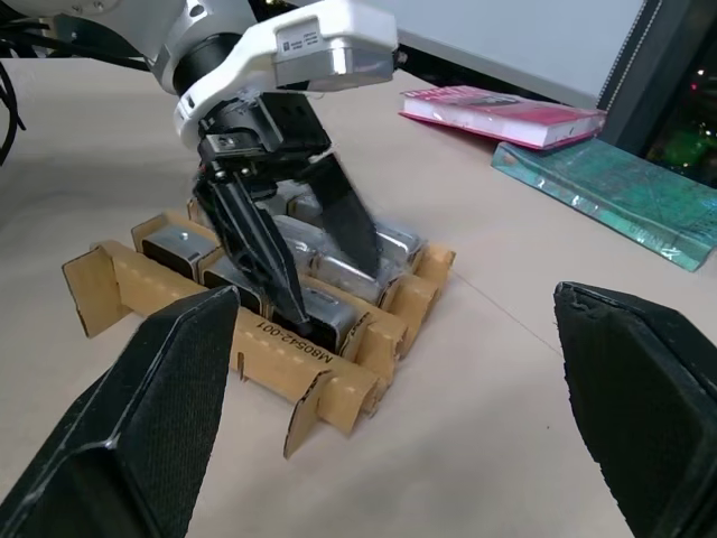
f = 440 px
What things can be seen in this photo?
Robot grippers, cardboard holder, metallic items, pink box or book, green packet, cables, table
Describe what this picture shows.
A white and black robot arm reaches its gripper into a cardboard holder of shiny metallic and clear-looking items on a pale table, with a pink book-like object and a green packet behind it and another gripper's dark fingers in the foreground.
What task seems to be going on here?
Handling items in a cardboard holder
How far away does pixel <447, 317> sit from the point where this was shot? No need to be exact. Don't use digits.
thirty-one centimetres
